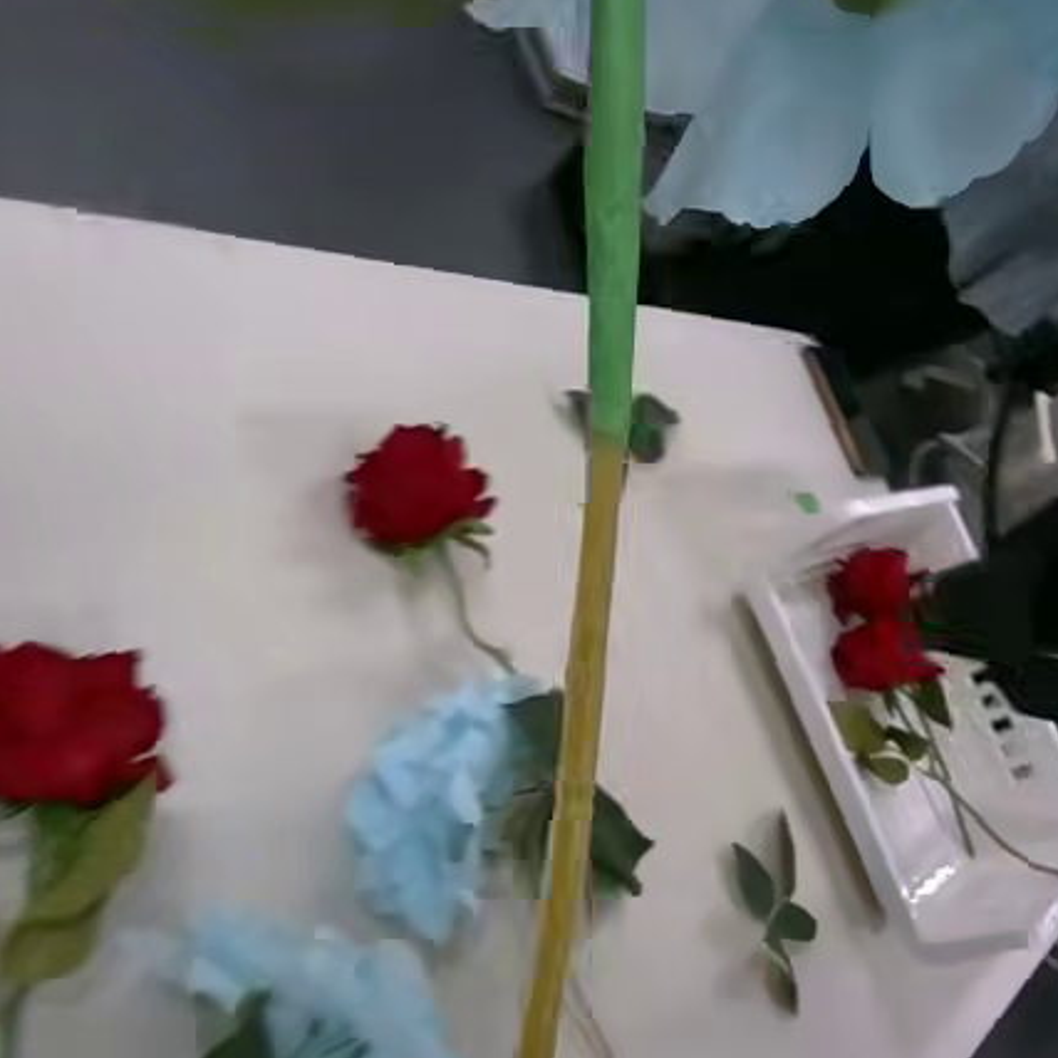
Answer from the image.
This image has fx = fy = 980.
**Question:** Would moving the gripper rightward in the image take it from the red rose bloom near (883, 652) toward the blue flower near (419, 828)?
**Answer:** no

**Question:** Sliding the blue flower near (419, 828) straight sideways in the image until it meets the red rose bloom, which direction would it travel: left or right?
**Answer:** right

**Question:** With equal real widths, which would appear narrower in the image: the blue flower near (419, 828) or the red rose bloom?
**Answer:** the red rose bloom

